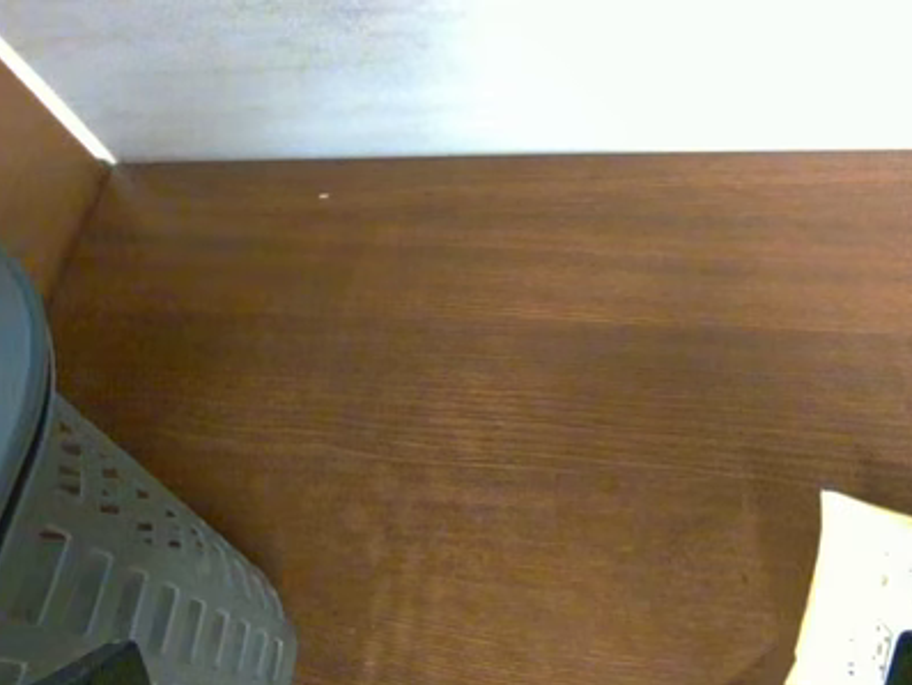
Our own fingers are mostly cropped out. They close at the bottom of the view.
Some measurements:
the grey perforated plastic basket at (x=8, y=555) side relative to gripper (left/right) - Left
TCP to the grey perforated plastic basket along tool axis - 0.077 m
